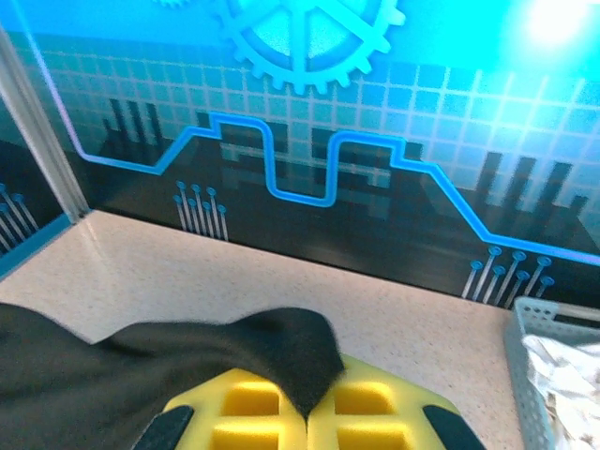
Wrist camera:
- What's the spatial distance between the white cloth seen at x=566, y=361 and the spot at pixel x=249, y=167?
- About 22.4 in
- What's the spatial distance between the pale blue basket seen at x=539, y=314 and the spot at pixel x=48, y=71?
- About 38.7 in
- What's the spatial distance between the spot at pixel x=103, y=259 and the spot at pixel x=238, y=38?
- About 20.9 in
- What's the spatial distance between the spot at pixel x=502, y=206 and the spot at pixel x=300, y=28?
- About 15.5 in
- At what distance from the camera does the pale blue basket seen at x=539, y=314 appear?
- About 22.3 in
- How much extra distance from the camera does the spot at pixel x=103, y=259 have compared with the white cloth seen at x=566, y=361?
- About 11.5 in
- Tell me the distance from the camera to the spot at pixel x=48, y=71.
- About 28.0 in
